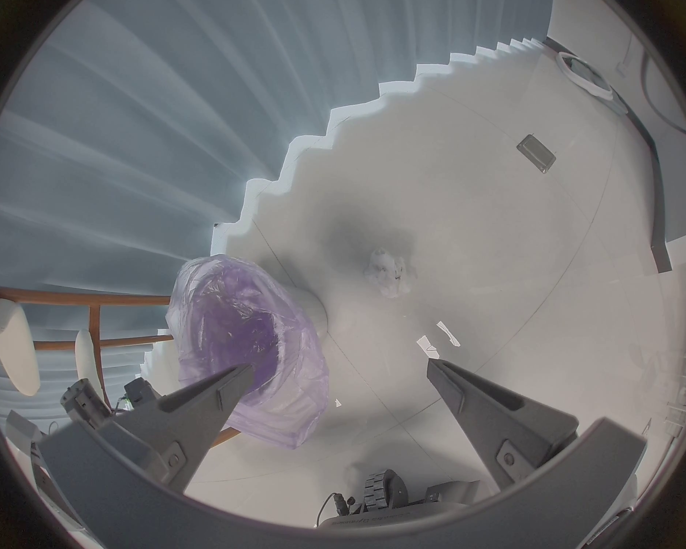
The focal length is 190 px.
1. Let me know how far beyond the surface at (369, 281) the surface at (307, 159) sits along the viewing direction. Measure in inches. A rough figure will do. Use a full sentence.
Along the depth axis, the surface at (307, 159) lies beyond the surface at (369, 281) by 4 inches.
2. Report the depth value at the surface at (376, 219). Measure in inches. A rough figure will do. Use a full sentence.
In camera coordinates, the surface at (376, 219) has a depth of 19 inches.
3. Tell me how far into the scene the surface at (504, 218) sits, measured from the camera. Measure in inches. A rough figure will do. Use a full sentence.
The z-distance from the camera to the surface at (504, 218) is 15 inches.
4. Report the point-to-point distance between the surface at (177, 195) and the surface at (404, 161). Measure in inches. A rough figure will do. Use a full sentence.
The distance separating the surface at (177, 195) and the surface at (404, 161) is roughly 25 inches.
